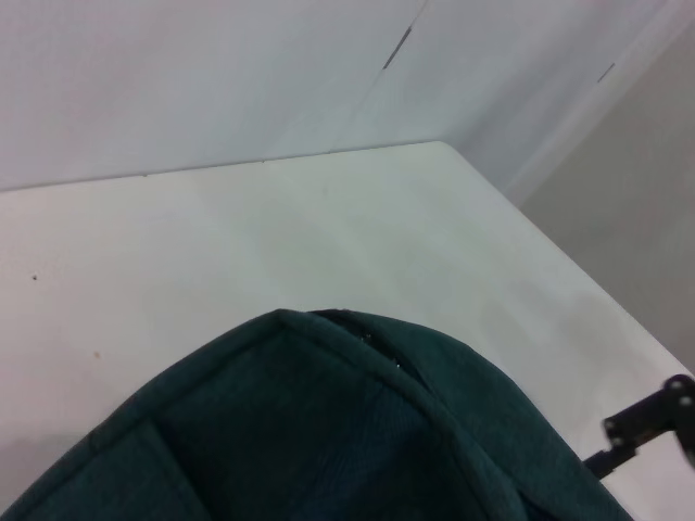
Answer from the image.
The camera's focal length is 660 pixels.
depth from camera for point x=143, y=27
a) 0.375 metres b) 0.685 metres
a
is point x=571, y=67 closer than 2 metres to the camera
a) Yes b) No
a
